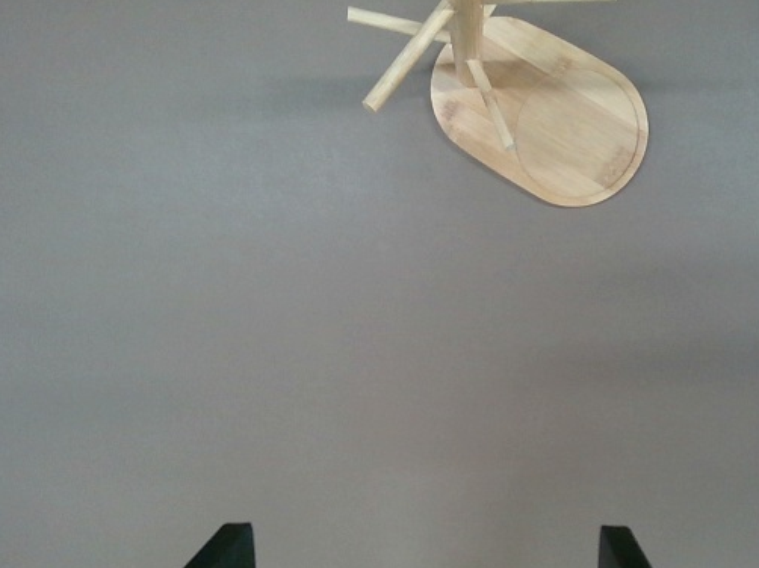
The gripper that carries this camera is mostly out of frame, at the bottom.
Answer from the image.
<question>The thick wooden post at (469, 23) — how far ahead of the fingertips along the approach axis? [cm]</question>
<answer>~22.0 cm</answer>
<question>which direction should the robot hand go, and how much, to face the thick wooden post at (469, 23) straight on
[cm]</question>
<answer>right: 1.4 cm, then up: 24.0 cm</answer>
